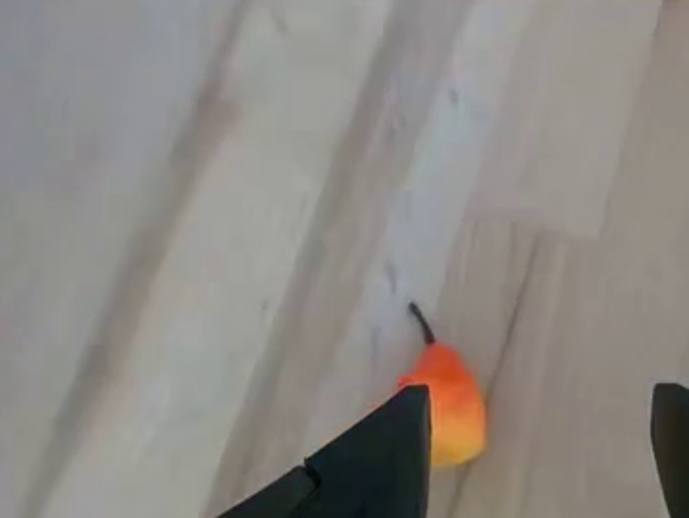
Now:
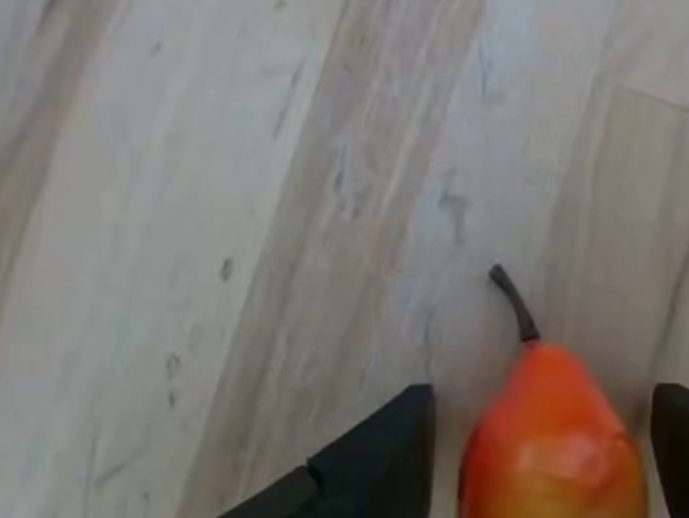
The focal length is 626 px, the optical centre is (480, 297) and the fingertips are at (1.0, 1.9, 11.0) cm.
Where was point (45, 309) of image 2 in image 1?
[160, 329]
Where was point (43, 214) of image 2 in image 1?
[161, 279]
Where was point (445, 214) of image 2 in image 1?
[385, 275]
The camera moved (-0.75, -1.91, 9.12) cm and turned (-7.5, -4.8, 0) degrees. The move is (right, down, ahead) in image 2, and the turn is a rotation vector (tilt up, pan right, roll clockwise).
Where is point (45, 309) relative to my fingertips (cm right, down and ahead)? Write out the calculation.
Same point in image 1: (160, 329)
Lens distortion: small
Without the rotation = (160, 329) rotated by (7.5, 4.8, 0) degrees = (223, 247)
Disparity in x = 223 − 45 = 178 px
Pixels from centre = 223 − 480 = -257 px
Depth = (focal length × move right − pixels from centre × move ahead) / disparity = (626 × (-0.75) − (-257) × 9.12) / 178 = (-469.5 − (-2343.84)) / 178 = 1874.34 / 178 = 10.5 cm
Right of the camera = (x − centre x) × depth / focal length = (45 − 480) × 10.5 / 626 = -7.3 cm
Down from the camera = (y − centre y) × depth / focal length = (309 − 297) × 10.5 / 626 = 0.2 cm
From the fingertips = (right, down, depth) − fingertips = (-7.3, 0.2, 10.5) − (1.0, 1.9, 11.0) = (-8.3, -1.7, -0.5) cm
Would closing now pinch that exact spot? no
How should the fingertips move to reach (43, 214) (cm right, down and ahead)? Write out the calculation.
Same point in image 1: (161, 279)
Lens distortion: small
Without the rotation = (161, 279) rotated by (7.5, 4.8, 0) degrees = (221, 198)
Disparity in x = 221 − 43 = 178 px
Pixels from centre = 221 − 480 = -259 px
Depth = (focal length × move right − pixels from centre × move ahead) / disparity = (626 × (-0.75) − (-259) × 9.12) / 178 = (-469.5 − (-2362.08)) / 178 = 1892.58 / 178 = 10.6 cm
Right of the camera = (x − centre x) × depth / focal length = (43 − 480) × 10.6 / 626 = -7.4 cm
Down from the camera = (y − centre y) × depth / focal length = (214 − 297) × 10.6 / 626 = -1.4 cm
From the fingertips = (right, down, depth) − fingertips = (-7.4, -1.4, 10.6) − (1.0, 1.9, 11.0) = (-8.4, -3.3, -0.4) cm
Would closing now pinch that exact spot? no
